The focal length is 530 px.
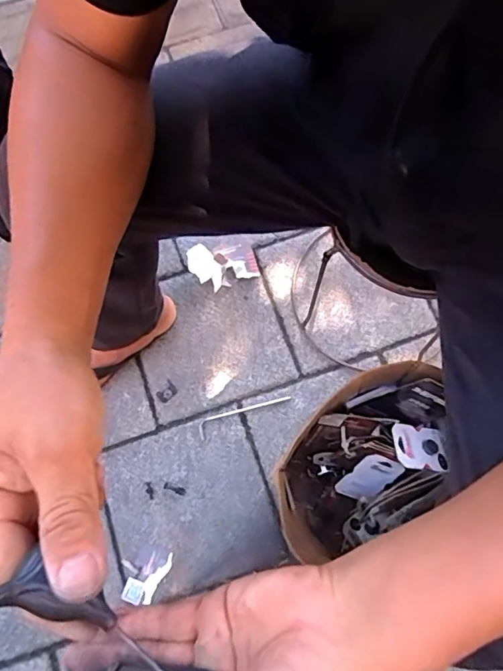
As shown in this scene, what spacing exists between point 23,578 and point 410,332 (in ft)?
2.495

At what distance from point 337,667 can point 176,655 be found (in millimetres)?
102

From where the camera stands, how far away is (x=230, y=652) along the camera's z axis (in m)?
0.300

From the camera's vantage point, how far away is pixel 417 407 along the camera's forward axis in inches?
28.06

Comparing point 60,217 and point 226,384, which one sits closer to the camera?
point 60,217

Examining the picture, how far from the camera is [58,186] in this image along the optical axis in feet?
1.101

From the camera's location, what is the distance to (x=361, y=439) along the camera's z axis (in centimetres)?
71.5

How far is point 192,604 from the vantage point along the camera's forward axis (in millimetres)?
316

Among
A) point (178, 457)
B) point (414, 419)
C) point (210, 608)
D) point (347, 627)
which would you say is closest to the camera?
point (347, 627)

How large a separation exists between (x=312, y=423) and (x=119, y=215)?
0.415 metres

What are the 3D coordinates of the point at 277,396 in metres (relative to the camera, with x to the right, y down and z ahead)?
(0.044, 0.100, 0.873)

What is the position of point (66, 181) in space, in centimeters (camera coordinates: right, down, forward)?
(-11.8, -9.8, 33.7)

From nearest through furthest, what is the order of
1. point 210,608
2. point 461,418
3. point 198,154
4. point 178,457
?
point 210,608 → point 461,418 → point 198,154 → point 178,457

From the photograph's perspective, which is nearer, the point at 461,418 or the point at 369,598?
the point at 369,598

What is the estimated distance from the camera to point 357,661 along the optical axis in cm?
25.7

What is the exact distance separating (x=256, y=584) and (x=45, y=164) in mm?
288

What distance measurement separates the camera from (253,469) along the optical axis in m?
0.836

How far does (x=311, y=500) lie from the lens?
0.803 metres

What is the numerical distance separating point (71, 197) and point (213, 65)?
211mm

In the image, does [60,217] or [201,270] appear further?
[201,270]

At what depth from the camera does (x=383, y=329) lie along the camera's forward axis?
2.939ft

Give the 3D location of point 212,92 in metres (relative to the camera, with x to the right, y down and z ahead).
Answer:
(-0.034, -0.209, 0.455)
